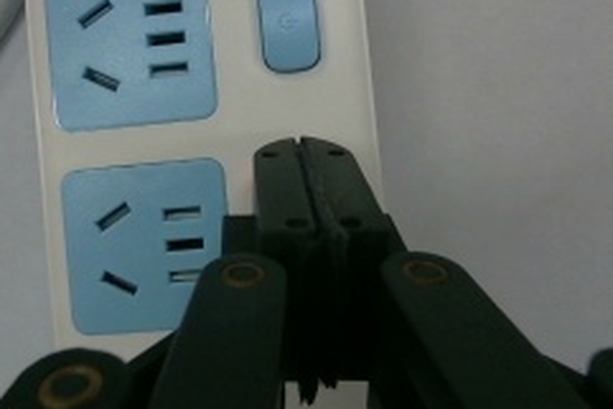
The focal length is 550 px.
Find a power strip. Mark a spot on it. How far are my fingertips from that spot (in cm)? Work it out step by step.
Where the fingertips would meet: at (301, 184), depth: about 11.4 cm
Power strip: at (199, 54), depth: about 11.4 cm
Forward = object depth - fingertip depth = 11.4 - 11.4 = 0.0 cm
Right of the fingertips: about -2.1 cm
Down from the fingertips: about -2.7 cm
Distance = sqrt(forward^2 + right^2 + down^2) = sqrt(0.0^2 + (-2.1)^2 + (-2.7)^2) = 3.4 cm
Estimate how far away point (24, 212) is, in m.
0.15
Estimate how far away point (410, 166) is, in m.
0.14
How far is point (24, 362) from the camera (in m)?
0.14
